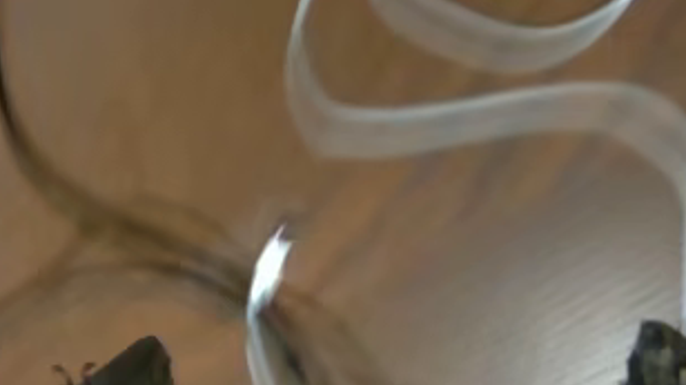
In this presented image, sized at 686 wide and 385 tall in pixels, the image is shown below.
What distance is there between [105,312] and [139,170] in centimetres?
8.6

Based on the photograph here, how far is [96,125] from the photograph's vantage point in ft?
1.150

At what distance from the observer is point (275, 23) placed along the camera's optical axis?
0.287 meters

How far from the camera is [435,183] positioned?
0.273 metres

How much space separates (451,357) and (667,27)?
0.150m

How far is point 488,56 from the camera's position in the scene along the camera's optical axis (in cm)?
24.9

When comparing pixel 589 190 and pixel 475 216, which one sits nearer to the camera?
pixel 589 190

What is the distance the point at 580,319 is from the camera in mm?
260

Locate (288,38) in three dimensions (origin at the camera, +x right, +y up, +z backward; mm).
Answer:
(-21, 61, -287)

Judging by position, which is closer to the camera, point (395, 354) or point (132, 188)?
point (395, 354)

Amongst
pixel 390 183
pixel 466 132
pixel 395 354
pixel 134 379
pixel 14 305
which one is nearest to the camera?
pixel 134 379

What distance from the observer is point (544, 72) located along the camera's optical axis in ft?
0.792

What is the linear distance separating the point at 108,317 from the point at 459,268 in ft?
0.652

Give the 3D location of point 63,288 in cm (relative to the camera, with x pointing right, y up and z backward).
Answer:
(-14.7, -5.0, -39.4)

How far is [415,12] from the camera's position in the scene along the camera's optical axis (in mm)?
258

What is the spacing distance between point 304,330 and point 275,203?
0.058 m

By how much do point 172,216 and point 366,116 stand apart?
0.380ft

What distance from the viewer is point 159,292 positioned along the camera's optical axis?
0.361m

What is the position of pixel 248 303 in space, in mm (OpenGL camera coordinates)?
(-42, -50, -335)

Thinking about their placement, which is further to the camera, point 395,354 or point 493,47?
point 395,354

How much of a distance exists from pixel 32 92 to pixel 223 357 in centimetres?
16.2

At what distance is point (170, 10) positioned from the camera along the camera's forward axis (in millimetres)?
311

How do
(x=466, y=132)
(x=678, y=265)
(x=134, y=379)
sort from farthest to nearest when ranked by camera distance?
(x=466, y=132) → (x=678, y=265) → (x=134, y=379)
